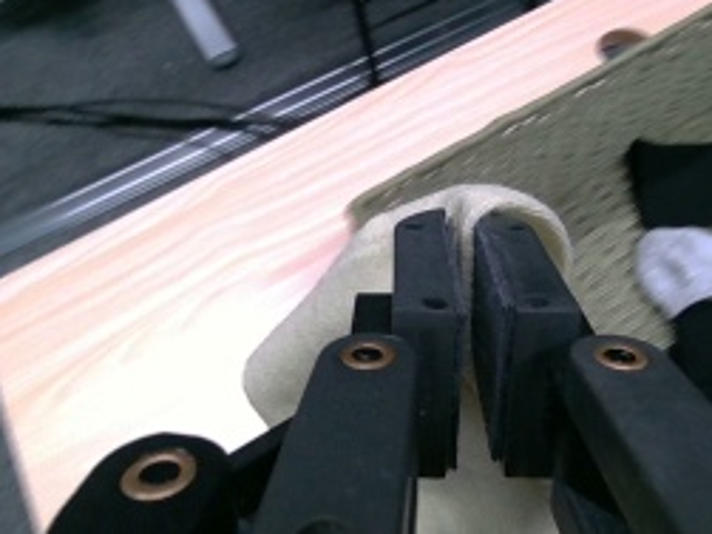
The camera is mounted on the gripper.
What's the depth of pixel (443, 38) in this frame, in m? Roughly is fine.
~1.39 m
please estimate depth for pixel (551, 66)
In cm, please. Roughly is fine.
~51 cm
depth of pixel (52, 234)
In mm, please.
~1297 mm
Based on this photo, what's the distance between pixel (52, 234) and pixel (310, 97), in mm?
~600 mm
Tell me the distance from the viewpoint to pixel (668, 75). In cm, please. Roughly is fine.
~39 cm
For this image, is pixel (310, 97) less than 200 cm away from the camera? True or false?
True
